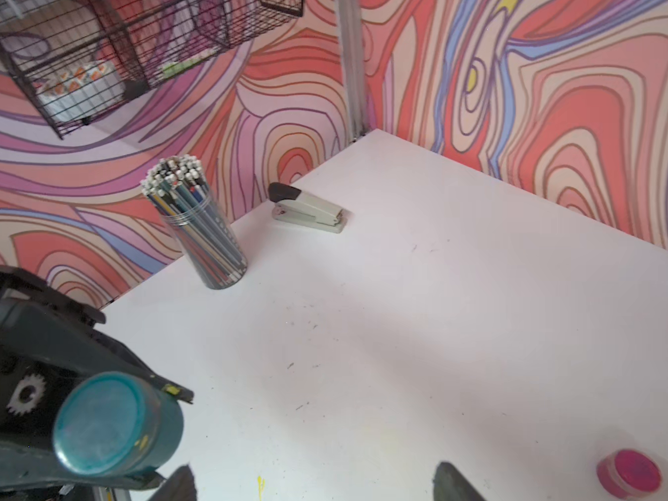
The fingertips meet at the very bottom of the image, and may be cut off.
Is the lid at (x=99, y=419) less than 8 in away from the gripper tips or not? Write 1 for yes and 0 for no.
1
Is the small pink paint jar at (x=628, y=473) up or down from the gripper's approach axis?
It's down in the gripper's frame.
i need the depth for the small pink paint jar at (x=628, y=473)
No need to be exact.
Maybe 11 in.
